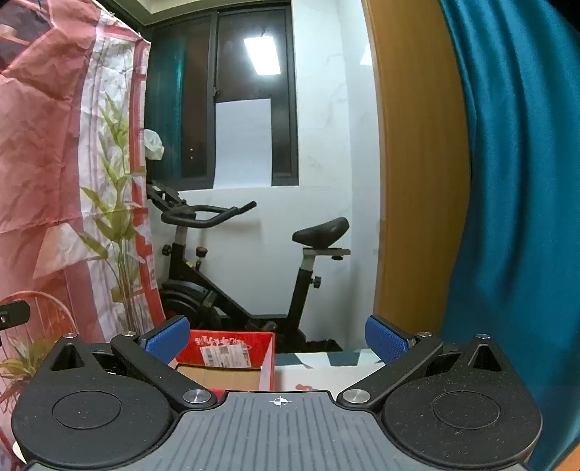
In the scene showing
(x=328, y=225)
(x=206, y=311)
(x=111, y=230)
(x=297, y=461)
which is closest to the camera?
(x=297, y=461)

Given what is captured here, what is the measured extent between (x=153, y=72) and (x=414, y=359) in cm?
209.7

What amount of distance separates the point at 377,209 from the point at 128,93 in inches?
41.31

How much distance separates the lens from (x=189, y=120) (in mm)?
1510

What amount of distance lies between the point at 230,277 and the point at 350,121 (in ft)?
3.470

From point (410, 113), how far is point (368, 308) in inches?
28.79

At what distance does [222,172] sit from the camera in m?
1.523

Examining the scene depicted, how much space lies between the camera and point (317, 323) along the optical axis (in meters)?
1.531

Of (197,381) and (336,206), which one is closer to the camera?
(197,381)

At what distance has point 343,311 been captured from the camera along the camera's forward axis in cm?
150.1

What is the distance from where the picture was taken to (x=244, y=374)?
26.94 inches

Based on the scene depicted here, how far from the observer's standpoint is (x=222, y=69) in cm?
139.0

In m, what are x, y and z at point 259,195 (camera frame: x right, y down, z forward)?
(-0.096, -0.305, 1.397)

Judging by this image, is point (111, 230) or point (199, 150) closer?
point (111, 230)

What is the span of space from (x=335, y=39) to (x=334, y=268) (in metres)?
1.326

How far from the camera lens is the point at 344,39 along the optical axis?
1.093m

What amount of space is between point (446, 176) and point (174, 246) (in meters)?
1.132

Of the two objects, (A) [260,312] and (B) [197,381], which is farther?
(A) [260,312]

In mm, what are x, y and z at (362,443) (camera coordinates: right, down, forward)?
(17, 37, 41)

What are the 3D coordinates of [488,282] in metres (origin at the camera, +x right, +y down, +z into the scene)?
(0.386, 0.052, 0.383)

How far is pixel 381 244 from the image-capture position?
814 mm

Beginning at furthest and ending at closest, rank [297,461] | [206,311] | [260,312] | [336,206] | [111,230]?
[260,312] > [336,206] > [206,311] > [111,230] > [297,461]

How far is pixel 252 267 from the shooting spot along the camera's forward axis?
1.477 metres
